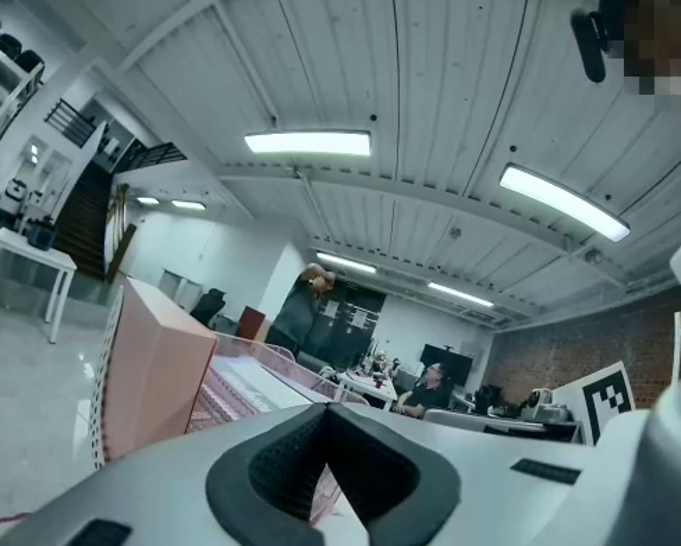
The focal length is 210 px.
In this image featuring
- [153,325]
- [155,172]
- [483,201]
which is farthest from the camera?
[155,172]

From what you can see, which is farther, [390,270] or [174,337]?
[390,270]

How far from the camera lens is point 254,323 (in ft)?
10.402

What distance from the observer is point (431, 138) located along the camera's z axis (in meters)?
1.663

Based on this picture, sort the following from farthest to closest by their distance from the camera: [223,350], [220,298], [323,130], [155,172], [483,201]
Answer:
[155,172]
[220,298]
[483,201]
[323,130]
[223,350]

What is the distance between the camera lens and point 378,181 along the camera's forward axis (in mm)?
2307

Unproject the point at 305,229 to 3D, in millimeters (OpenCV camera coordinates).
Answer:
(-698, -901, 4234)

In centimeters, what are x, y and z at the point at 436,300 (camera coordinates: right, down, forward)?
(219.0, 58.1, 456.9)

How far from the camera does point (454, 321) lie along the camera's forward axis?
4550 mm

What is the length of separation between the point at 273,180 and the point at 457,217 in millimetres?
2376

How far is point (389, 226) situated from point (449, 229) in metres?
0.877

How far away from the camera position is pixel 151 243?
4123mm

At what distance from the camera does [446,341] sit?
14.474ft

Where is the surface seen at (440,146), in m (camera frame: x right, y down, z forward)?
(0.895, -1.139, 1.696)

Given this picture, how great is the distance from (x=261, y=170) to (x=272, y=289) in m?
1.930

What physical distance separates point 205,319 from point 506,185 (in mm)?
3850

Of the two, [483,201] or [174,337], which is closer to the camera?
[174,337]

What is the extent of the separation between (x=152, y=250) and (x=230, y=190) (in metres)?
2.901

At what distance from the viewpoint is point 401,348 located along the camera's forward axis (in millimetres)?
4471

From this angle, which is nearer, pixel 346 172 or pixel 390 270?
pixel 346 172

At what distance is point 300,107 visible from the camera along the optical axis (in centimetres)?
175.9

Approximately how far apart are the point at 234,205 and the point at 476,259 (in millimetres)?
4589

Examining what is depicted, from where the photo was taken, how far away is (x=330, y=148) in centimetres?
163.2
